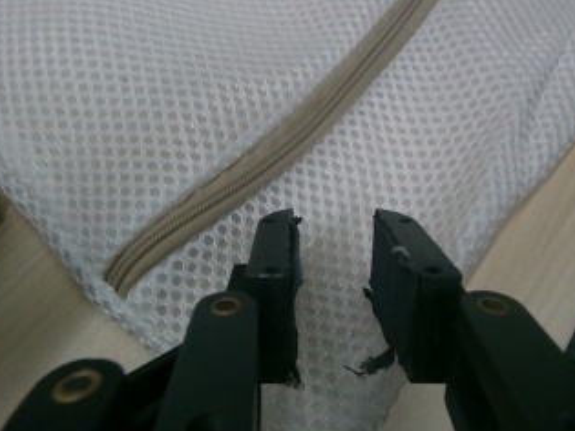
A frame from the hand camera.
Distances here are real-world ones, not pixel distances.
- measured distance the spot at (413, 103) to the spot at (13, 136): 5 in
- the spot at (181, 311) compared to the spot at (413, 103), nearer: the spot at (181, 311)
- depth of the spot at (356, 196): 4 in
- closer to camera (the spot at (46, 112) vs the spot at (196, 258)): the spot at (196, 258)
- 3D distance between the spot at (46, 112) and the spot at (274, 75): 3 in
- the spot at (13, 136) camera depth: 5 in
